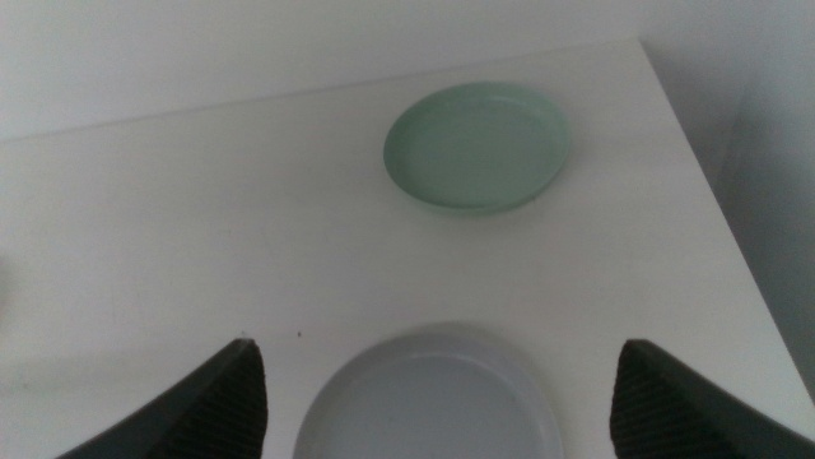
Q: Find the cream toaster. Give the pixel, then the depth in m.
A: I can't find the cream toaster in this picture.
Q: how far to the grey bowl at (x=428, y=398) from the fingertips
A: 0.313 metres.
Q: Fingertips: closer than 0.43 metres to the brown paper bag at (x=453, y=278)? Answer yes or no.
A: I don't see any brown paper bag in this image.
